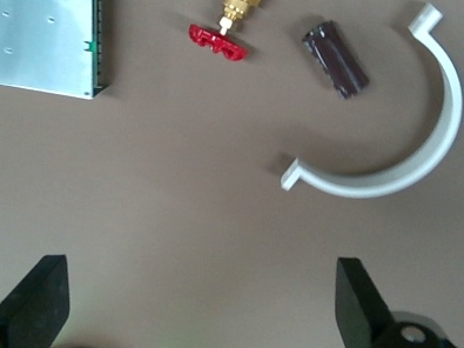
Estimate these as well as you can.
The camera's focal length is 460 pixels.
A grasp on the dark brown electrolytic capacitor at x=324, y=42 requires a jaw opening of about 2.6 cm.
The camera sees the dark brown electrolytic capacitor at x=324, y=42 at a depth of 37.2 cm.
The object referred to as the dark brown electrolytic capacitor at x=324, y=42 is roughly 6.4 cm long.
